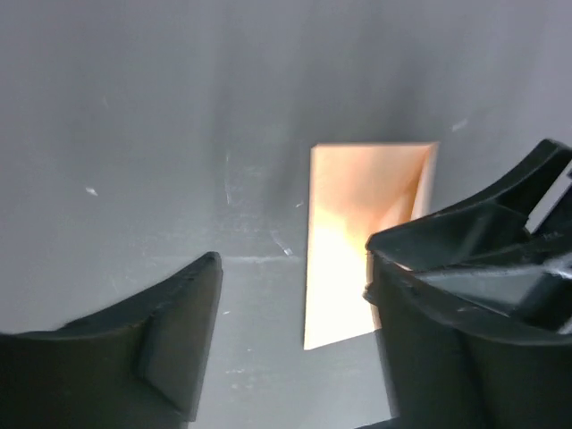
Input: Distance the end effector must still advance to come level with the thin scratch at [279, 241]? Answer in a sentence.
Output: Along the tool axis, the thin scratch at [279, 241] sits beyond the tool tip by 2.5in.
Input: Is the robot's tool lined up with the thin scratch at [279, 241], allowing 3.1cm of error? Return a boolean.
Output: false
